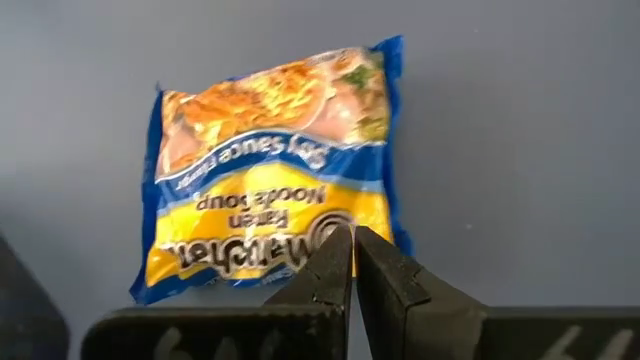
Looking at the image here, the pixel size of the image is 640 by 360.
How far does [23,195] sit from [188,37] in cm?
15.5

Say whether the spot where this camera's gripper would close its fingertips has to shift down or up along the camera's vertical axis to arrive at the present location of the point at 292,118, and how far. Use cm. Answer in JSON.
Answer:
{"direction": "up", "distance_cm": 4.7}

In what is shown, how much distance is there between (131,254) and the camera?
0.604 feet

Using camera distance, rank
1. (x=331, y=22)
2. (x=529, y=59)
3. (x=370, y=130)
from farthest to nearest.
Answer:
(x=331, y=22)
(x=529, y=59)
(x=370, y=130)

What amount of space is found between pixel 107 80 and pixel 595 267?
0.303m

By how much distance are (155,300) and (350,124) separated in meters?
0.116

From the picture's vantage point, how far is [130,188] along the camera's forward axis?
0.198m

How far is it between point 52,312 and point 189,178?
0.414ft

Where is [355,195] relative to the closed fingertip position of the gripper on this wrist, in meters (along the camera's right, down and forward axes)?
(0.003, -0.014, 0.019)

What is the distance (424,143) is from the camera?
0.530ft

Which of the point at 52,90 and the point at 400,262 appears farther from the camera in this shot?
the point at 52,90

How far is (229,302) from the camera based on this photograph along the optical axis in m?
0.163

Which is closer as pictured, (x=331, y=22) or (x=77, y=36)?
(x=331, y=22)

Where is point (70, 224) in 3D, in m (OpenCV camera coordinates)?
(-0.158, 0.026, 0.201)

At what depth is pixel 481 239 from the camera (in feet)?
0.470

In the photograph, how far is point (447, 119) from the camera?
0.532 ft

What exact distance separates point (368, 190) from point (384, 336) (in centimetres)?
6.5

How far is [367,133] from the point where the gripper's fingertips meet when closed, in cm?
4.5

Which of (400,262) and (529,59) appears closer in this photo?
(400,262)

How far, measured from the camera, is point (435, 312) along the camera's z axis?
0.049 metres

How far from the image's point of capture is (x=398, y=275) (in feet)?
0.231

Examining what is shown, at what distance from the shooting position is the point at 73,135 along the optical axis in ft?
0.730

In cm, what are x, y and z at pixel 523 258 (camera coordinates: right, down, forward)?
(8.6, 3.2, 13.7)

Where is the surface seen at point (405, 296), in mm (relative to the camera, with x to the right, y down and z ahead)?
(16, 22, 62)

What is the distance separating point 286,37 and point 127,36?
0.129m

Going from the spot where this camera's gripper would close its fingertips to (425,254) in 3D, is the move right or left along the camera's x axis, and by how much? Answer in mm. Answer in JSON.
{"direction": "right", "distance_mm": 36}

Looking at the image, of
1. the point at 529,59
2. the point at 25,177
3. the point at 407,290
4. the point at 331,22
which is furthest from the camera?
the point at 25,177
